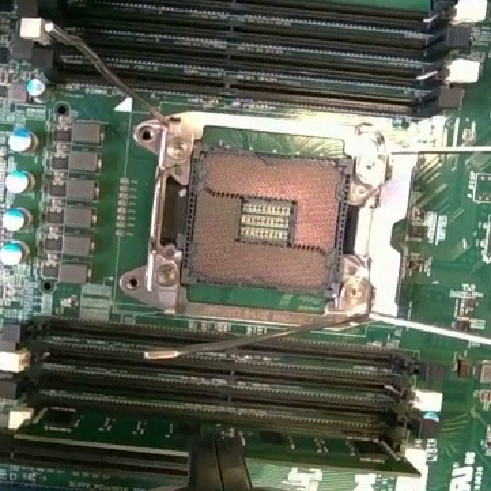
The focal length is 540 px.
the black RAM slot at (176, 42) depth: 19.6 cm
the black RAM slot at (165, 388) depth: 20.3 cm
